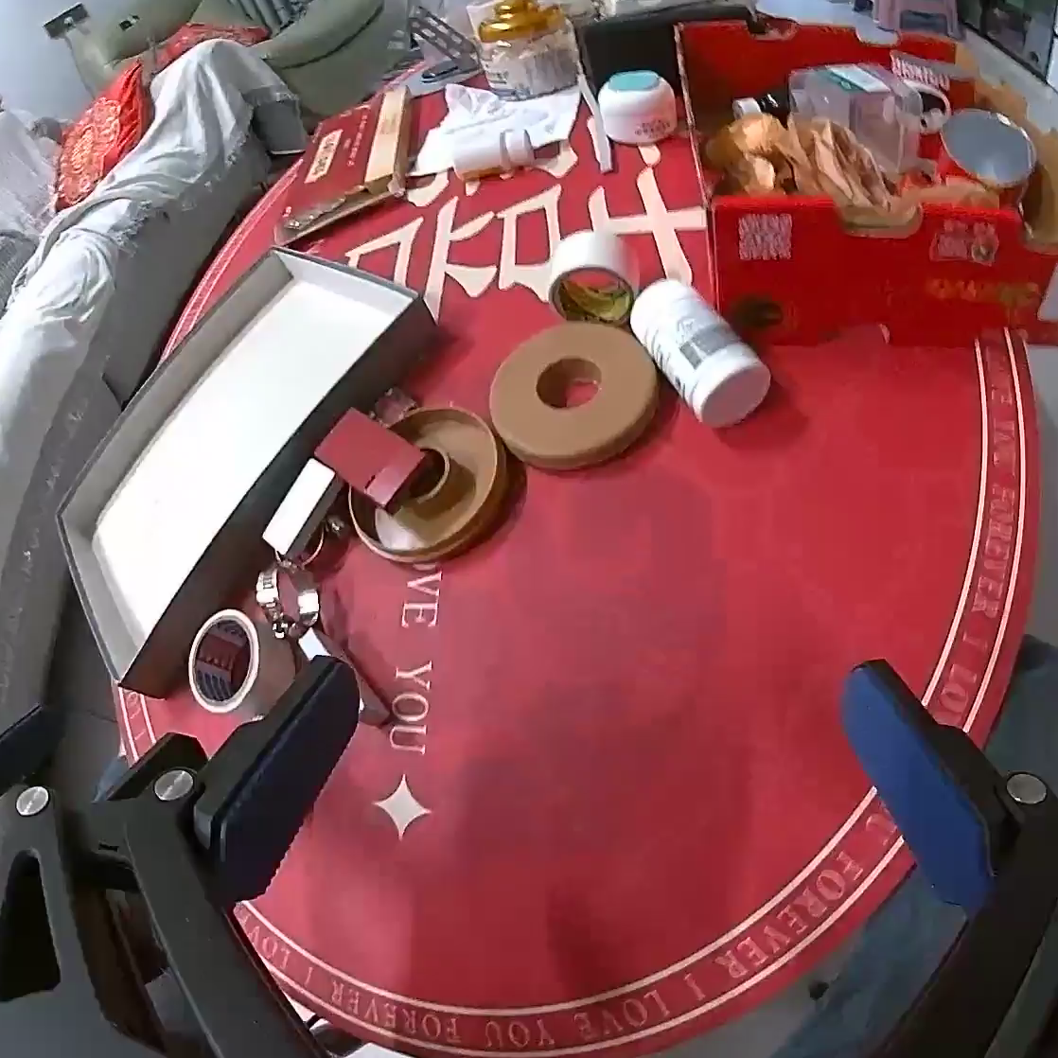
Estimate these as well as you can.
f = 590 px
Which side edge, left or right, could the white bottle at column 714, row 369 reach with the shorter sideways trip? Right.
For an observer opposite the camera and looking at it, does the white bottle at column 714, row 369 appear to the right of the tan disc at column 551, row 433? No.
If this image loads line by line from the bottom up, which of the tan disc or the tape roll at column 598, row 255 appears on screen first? The tan disc.
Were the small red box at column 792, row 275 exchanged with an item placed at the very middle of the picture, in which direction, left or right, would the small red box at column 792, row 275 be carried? Left.
